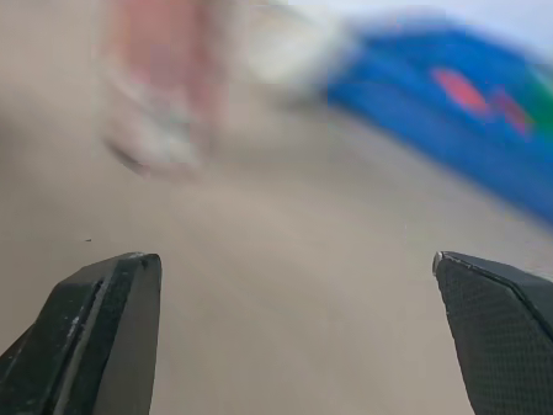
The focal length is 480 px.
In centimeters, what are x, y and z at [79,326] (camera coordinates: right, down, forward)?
(-2.7, 1.6, 6.4)

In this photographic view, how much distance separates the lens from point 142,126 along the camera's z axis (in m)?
0.29

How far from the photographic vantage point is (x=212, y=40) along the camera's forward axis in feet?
0.90

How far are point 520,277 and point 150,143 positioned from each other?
0.25 metres

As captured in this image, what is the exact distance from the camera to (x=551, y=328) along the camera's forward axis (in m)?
0.07

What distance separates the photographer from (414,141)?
0.42 m

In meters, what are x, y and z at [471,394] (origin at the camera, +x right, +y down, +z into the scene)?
(0.036, 0.034, 0.088)

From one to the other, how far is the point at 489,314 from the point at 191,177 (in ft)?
0.83

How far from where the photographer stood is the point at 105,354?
0.06 m

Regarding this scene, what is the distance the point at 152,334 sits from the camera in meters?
0.09

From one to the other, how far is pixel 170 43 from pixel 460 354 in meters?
0.23

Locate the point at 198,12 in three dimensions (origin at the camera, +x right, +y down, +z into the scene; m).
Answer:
(-0.042, -0.105, 0.259)

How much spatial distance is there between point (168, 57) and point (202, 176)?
8.2 centimetres

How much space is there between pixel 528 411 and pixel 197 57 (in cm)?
24.7

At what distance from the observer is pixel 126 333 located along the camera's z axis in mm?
69

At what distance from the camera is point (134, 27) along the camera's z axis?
0.26 metres

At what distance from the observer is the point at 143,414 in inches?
3.01
